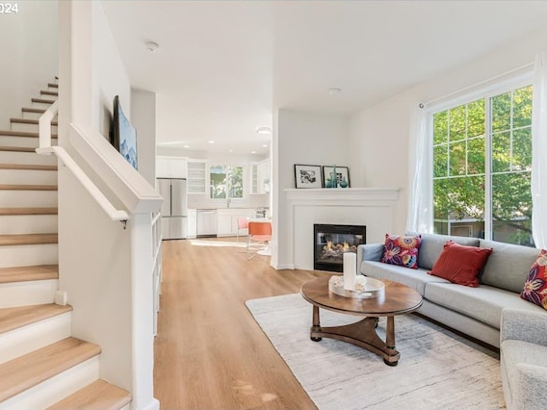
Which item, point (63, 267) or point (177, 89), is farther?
point (177, 89)

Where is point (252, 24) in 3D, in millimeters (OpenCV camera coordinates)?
(-174, -1553, 2460)

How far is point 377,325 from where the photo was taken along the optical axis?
2.55 metres

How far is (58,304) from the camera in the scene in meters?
1.61

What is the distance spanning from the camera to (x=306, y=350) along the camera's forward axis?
7.14 feet

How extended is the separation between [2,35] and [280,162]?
3554 millimetres

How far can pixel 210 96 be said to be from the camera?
4247 millimetres

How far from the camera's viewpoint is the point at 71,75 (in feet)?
5.37

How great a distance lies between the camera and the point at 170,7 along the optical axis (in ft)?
7.37

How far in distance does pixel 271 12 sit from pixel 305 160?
9.42 feet

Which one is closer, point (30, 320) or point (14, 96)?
point (30, 320)

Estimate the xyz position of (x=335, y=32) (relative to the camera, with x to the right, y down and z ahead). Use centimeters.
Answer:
(56, -156, 256)

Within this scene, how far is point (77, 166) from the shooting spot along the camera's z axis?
1495 millimetres

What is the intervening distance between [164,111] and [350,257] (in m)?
4.17

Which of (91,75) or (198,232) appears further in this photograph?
(198,232)

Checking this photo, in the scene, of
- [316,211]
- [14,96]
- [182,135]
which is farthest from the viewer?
[182,135]

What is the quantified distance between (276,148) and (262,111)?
0.73 meters

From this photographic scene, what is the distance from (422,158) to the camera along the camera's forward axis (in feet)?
12.0

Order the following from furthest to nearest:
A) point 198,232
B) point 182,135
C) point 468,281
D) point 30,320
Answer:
1. point 198,232
2. point 182,135
3. point 468,281
4. point 30,320

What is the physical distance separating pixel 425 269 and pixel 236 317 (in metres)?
2.10

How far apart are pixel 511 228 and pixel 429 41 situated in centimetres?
205

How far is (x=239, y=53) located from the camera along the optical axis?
2962mm

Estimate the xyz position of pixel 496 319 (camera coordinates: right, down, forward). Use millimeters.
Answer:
(1548, 791, 1928)
